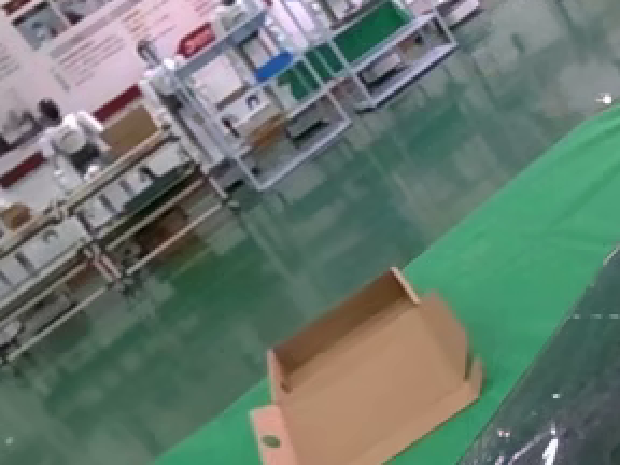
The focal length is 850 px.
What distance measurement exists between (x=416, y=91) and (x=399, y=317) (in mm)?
6083

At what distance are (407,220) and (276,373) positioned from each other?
128.18 inches

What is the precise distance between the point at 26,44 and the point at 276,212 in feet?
11.669

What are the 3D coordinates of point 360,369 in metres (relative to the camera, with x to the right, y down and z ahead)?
(0.071, 0.188, 1.161)

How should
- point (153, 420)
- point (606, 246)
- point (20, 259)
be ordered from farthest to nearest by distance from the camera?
point (20, 259) → point (153, 420) → point (606, 246)

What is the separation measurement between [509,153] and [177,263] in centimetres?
342.5

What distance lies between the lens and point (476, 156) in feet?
15.304

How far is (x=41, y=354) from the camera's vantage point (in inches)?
281.65

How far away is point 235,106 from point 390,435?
7.151m

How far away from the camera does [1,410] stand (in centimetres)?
637.5

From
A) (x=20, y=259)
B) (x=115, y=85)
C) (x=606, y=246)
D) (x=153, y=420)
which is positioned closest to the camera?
(x=606, y=246)

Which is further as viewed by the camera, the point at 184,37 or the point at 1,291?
the point at 184,37

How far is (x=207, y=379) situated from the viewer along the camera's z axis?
165.96 inches

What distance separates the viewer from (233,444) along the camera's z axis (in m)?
1.263

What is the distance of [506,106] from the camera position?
16.851ft

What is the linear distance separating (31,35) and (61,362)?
3.572m

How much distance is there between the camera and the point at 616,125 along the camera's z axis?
1374 millimetres

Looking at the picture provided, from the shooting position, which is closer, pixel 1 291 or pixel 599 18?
pixel 599 18

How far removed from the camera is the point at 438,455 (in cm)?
90.3

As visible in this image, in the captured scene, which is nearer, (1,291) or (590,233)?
(590,233)

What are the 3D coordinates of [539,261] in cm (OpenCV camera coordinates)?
(31.7, 4.0, 114.0)

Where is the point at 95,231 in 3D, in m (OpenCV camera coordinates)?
(-1.700, -0.005, 7.097)

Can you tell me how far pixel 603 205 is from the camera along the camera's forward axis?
1161mm
